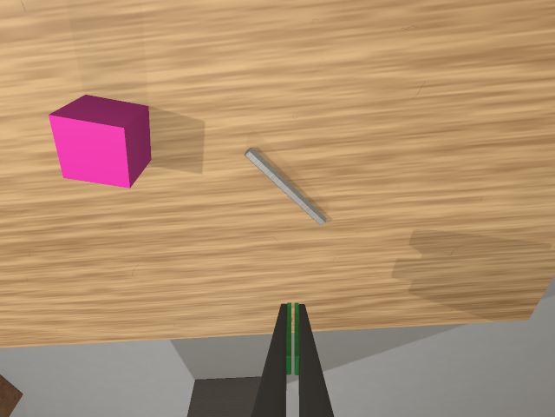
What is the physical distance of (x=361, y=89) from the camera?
0.463ft

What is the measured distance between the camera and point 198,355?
1574mm

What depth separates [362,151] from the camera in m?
0.159

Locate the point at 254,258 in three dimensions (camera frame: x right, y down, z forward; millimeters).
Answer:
(-15, 32, 202)

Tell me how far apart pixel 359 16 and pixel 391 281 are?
6.32 inches

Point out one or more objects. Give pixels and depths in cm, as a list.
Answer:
- cube [102, 140]: 12.6 cm

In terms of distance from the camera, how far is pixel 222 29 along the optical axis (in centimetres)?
12.8

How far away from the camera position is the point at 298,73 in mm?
138

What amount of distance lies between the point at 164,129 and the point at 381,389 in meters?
2.028

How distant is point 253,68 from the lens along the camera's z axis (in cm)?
13.6

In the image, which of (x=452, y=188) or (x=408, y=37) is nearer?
(x=408, y=37)

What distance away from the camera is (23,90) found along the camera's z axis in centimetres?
14.3

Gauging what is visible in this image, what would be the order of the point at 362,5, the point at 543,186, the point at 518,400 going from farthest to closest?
the point at 518,400 > the point at 543,186 > the point at 362,5

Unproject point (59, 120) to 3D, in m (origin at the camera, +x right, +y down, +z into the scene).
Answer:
(-0.085, -0.034, 0.121)

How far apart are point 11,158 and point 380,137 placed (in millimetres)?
188

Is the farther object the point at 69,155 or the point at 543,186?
the point at 543,186

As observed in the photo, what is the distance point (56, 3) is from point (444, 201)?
0.203 m

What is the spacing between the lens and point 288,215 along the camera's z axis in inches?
7.17
